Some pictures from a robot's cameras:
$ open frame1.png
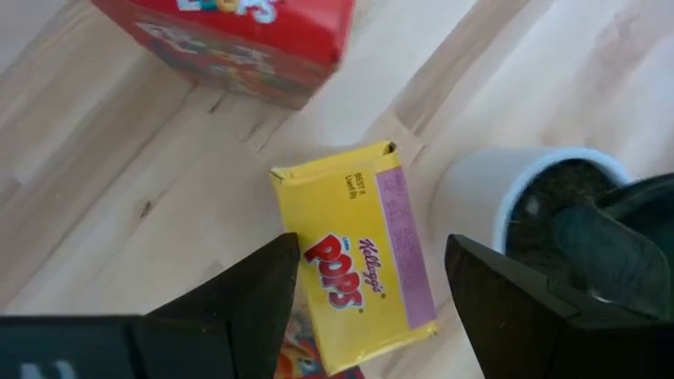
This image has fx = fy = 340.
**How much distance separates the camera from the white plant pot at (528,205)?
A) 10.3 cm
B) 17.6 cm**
B) 17.6 cm

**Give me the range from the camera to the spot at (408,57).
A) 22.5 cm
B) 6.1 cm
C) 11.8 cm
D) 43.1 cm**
A) 22.5 cm

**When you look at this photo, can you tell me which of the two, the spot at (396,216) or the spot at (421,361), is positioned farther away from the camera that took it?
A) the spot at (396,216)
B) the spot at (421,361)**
B) the spot at (421,361)

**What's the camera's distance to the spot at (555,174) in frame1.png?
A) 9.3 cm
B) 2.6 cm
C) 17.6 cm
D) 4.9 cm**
C) 17.6 cm

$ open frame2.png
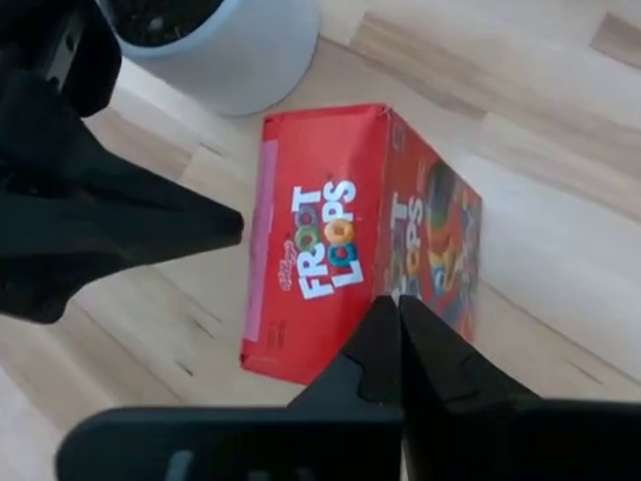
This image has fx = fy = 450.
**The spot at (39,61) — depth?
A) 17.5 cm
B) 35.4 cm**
A) 17.5 cm

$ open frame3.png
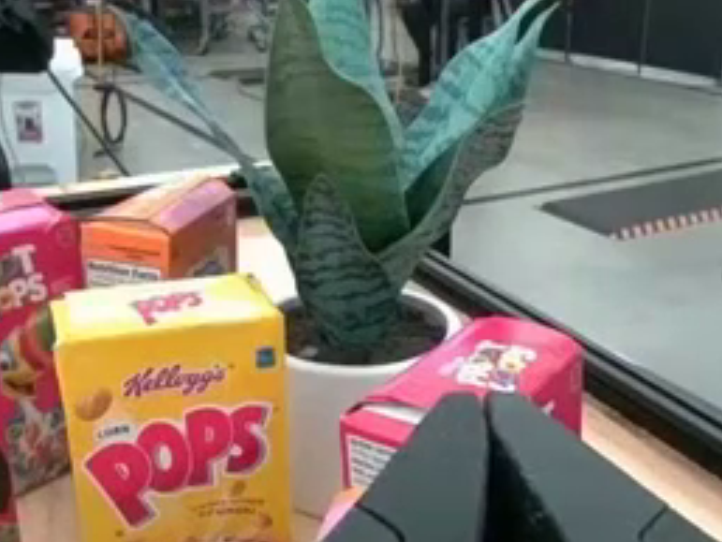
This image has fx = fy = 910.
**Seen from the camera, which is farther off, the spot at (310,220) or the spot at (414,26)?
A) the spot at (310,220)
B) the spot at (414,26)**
B) the spot at (414,26)

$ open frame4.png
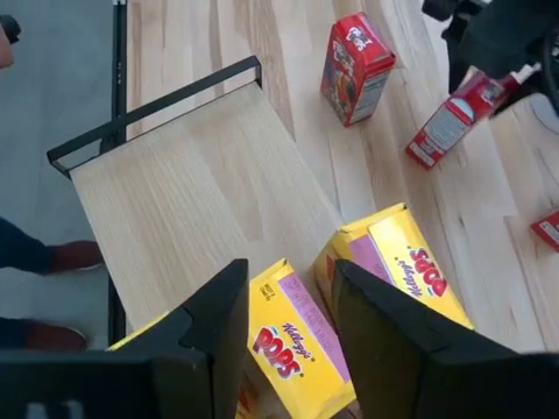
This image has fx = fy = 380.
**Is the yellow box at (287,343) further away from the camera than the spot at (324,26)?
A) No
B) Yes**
A) No

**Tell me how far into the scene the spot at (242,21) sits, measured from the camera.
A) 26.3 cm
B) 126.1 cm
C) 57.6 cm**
C) 57.6 cm

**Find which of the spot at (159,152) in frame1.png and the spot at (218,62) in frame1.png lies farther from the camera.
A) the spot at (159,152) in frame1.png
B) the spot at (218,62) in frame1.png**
A) the spot at (159,152) in frame1.png

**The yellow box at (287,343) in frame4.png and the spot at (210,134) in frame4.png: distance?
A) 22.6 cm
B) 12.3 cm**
A) 22.6 cm

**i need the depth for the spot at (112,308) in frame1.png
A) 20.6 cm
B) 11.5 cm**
A) 20.6 cm

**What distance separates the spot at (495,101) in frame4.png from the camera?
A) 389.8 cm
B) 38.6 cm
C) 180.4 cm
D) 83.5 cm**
B) 38.6 cm

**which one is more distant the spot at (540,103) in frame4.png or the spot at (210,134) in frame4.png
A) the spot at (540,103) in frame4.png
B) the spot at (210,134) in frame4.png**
A) the spot at (540,103) in frame4.png

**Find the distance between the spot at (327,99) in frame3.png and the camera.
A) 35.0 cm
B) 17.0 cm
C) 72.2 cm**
A) 35.0 cm

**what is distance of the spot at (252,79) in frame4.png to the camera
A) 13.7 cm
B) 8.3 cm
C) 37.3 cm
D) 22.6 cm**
C) 37.3 cm

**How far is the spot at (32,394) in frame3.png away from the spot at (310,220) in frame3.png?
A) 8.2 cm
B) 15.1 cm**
B) 15.1 cm

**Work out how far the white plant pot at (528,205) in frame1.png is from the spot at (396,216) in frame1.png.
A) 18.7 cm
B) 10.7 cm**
B) 10.7 cm

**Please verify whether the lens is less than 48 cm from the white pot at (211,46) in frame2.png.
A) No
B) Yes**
B) Yes

